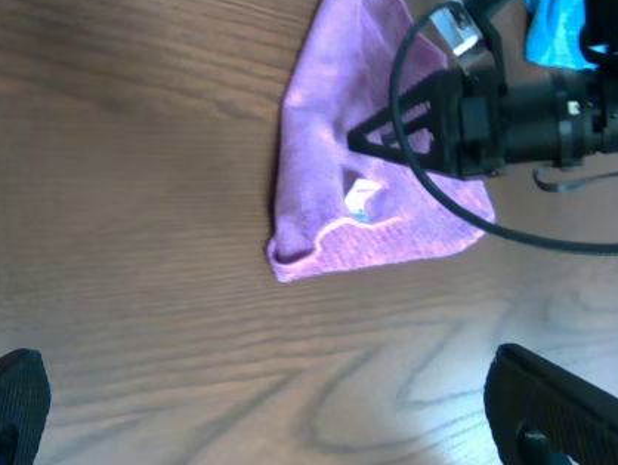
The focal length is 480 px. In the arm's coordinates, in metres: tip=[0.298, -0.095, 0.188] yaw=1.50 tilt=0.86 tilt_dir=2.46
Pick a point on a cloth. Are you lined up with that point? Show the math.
Cloth: pixel (328, 240)
Going straight down, the gripper lands at: (54, 326)
Gap right in the picture ≈ 0.175 m
Gap up in the picture ≈ 0.057 m
Picture right, in the arm's axes = (cos(yaw), sin(yaw)) = (cos(1.50), sin(1.50)) = (0.071, 0.997)
Picture up, in the arm's axes = (-sin(yaw), cos(yaw)) = (-0.997, 0.071)
Move = gap right · picture right + gap up · picture up = 0.175 · (0.071, 0.997) + 0.057 · (-0.997, 0.071) = (-0.044, 0.179) m
Target = tip + move = (0.298, -0.095) + (-0.044, 0.179) = (0.254, 0.084) m
Distance to move = √((-0.044)² + 0.179²) = 0.184 m
Lined up (within 0.02 m)? 0.184 ≥ 0.02, so no
